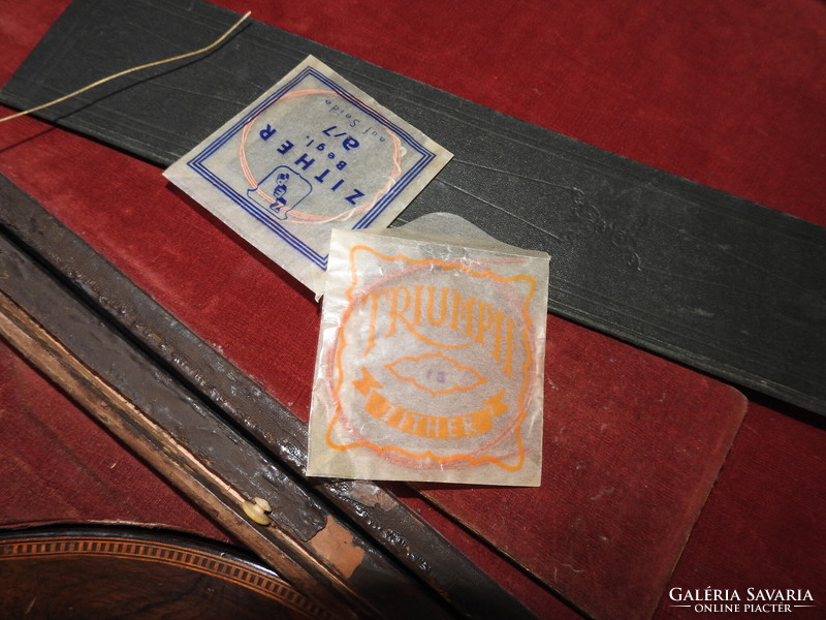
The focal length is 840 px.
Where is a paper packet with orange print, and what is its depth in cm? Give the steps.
Pixel: (431, 357)
Edges: (420, 478), (443, 214)
Size in pixels = sqrt((443 - 420)^2 + (478 - 214)^2) = 265 px
Actual size: about 9.2 cm
Distance from the camera = focal length * actual size / size in pixels = 840 * 9.2 / 265 = 29.2 cm
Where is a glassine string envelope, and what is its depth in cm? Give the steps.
Pixel: (309, 167)
Edges: (181, 188), (447, 151)
Size in pixels = sqrt((447 - 181)^2 + (188 - 151)^2) = 269 px
Actual size: about 10.3 cm
Distance from the camera = focal length * actual size / size in pixels = 840 * 10.3 / 269 = 32.2 cm
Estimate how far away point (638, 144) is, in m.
0.35
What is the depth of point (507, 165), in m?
0.33
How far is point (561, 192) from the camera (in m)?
0.33
